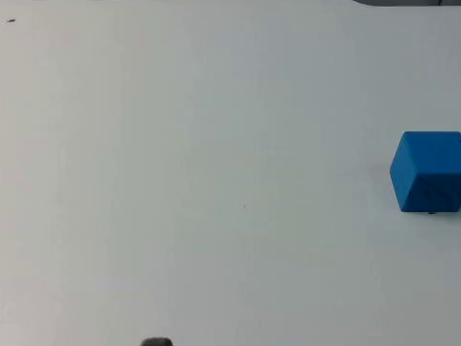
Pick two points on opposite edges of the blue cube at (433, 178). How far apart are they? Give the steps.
Real size ≈ 7.1 cm
Edges: (433, 131), (433, 213)
Size in pixels = 213 - 131 = 82 px
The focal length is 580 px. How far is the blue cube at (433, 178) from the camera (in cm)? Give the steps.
Distance from the camera = focal length × real size / size in pixels = 580 × 7.1 / 82 = 50.2 cm
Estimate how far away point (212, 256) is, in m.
0.488
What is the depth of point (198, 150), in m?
0.572
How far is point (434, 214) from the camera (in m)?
0.514
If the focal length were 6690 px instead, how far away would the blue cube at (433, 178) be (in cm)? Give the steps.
Distance from the camera = focal length × real size / size in pixels = 6690 × 7.1 / 82 = 579.3 cm
